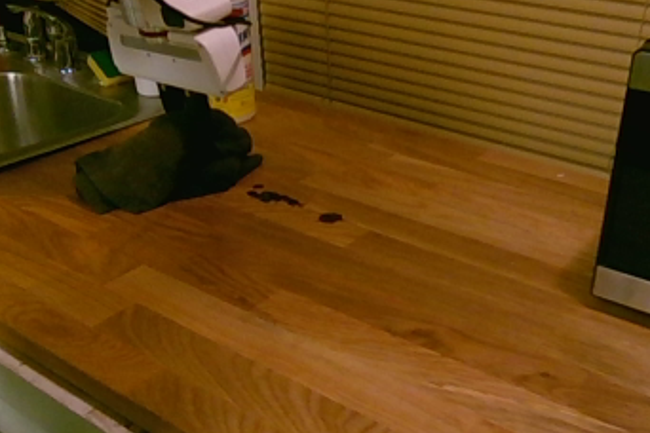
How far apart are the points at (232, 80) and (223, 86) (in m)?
0.01
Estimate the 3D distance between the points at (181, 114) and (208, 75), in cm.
11.0
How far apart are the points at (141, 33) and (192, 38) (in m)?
0.08
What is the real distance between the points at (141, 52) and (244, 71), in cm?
13.9
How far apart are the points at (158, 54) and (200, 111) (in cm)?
7.9
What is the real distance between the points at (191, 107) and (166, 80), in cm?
4.1
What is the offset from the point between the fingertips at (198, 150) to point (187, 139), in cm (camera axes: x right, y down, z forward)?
-1.2, -1.3, -1.0
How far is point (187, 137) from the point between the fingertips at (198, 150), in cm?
2.2
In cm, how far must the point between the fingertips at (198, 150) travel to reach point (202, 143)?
2.7
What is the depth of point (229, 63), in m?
0.81
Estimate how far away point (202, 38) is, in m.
0.79
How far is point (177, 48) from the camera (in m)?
0.84
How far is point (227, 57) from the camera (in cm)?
81.0
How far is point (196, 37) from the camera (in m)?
0.79
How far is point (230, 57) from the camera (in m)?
0.81
